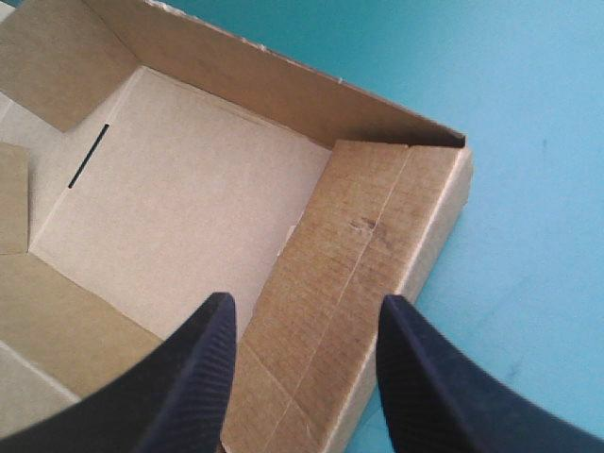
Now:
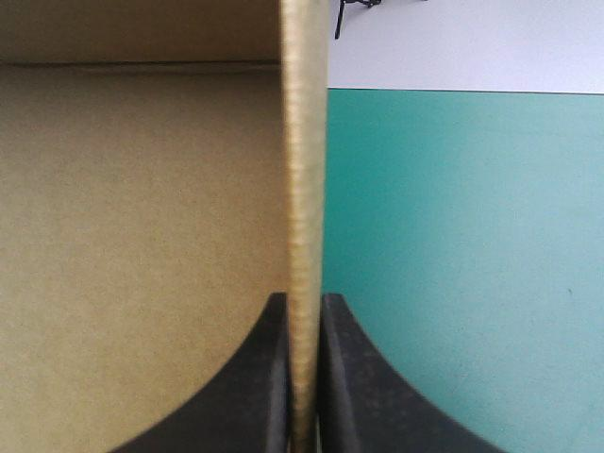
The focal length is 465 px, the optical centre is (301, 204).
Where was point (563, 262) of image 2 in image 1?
[540, 104]
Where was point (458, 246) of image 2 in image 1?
[415, 65]
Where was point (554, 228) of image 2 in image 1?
[542, 58]
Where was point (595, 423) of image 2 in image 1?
[519, 294]
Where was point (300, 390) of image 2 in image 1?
moved
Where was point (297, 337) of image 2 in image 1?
moved
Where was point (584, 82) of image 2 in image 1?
out of view
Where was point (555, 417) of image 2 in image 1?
[474, 280]
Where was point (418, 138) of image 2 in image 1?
out of view
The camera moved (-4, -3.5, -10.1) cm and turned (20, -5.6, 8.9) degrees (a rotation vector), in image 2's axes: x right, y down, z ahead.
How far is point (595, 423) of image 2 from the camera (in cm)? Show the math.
Match in image 1: (519, 294)
Lens distortion: small
Corrected for the turn = (519, 294) rotated by (-20, 5.6, -8.9) degrees = (640, 445)
Parallax in x = 640 - 595 = 45 px
Pixels from centre = 640 - 301 = 339 px
Depth = (focal length · move right - pixels from centre · move ahead) / parallax = (465 · (-4) - 339 · (-10.1)) / 45 = (-1860 - (-3423.9)) / 45 = 1563.9 / 45 = 34.8 cm
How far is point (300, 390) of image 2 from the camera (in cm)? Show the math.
Match in image 1: it moved, so can't triangulate
Depth by eye ≈ 9.4 cm
